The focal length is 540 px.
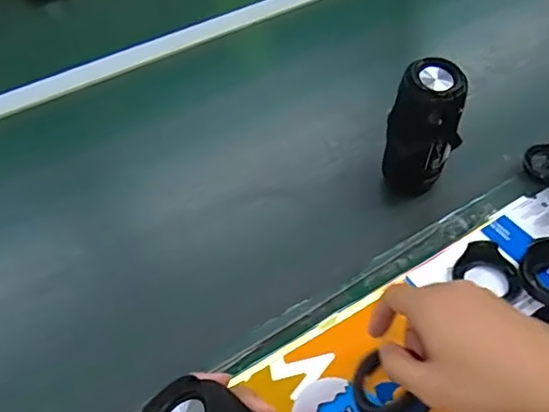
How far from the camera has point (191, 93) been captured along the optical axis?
1421 millimetres

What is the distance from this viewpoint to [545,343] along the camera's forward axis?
33.2 cm

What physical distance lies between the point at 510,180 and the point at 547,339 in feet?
1.039

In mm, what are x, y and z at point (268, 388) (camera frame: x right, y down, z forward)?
(-5, 158, 468)

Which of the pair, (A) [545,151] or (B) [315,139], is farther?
(B) [315,139]

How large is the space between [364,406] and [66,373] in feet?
1.188

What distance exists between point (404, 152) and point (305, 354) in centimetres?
23.6

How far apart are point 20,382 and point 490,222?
52.8 centimetres

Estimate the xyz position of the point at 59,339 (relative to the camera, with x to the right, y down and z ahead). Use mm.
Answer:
(-244, 151, 615)

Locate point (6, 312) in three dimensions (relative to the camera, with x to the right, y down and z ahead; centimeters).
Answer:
(-28.9, 11.4, 58.5)

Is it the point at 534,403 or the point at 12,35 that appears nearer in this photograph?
the point at 534,403

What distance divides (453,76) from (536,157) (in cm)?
18.3

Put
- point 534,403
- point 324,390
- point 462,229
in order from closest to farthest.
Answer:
1. point 534,403
2. point 324,390
3. point 462,229

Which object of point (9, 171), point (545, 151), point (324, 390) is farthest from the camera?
point (9, 171)

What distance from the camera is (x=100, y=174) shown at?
1.158 metres

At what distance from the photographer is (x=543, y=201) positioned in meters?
0.592

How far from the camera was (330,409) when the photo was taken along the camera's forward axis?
0.453 metres

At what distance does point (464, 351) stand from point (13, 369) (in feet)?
1.532

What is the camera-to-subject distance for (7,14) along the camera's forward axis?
106.2 centimetres

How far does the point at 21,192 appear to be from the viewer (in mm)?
1113

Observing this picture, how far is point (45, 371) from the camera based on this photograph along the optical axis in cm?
59.8

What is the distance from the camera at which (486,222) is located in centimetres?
57.7

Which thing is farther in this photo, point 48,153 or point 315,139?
point 48,153
